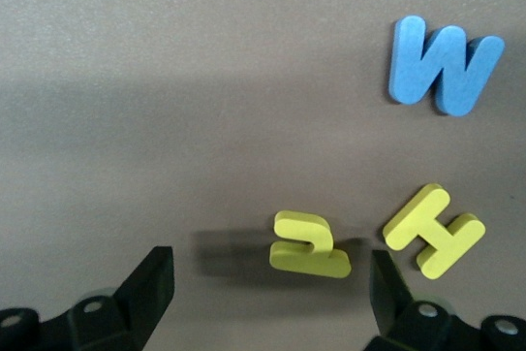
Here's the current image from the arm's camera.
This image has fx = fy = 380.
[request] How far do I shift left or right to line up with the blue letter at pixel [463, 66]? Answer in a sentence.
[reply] Lining my fingers up with the blue letter at pixel [463, 66] takes a sideways move of 7.1cm right.
